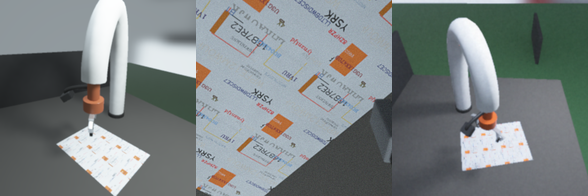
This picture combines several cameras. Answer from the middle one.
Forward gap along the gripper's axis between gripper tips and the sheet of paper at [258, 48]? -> 10.2 centimetres
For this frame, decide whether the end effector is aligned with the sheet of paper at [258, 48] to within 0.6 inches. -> no
